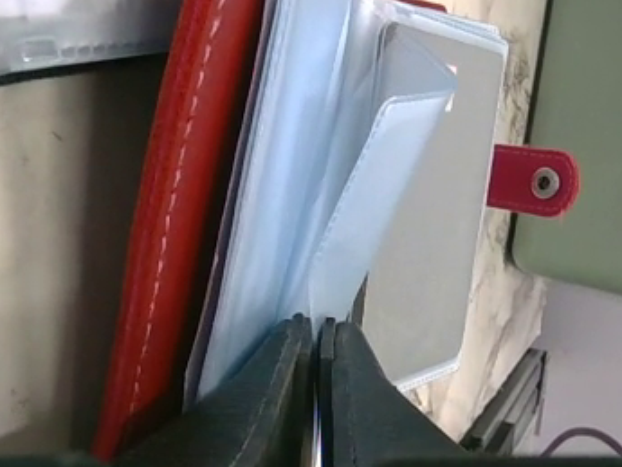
Quick sanity check: pixel (x=428, y=125) more than 0.061 metres out from the camera? Return a boolean.
Answer:
True
Which has the larger depth value, pixel (x=603, y=224) or pixel (x=496, y=157)?
Answer:
Pixel (x=603, y=224).
What's the range from the camera to pixel (x=520, y=98) (metres)? No need to be exact.
Answer:
0.39 metres.
Say the depth of pixel (x=188, y=33). [metres] No need to be exact.
Answer:
0.08 metres.
Distance of pixel (x=157, y=361) from camera < 0.04 metres? Return a boolean.
Answer:
False
Pixel (x=249, y=65) — depth (metres)? No need to be exact.
Answer:
0.09 metres.
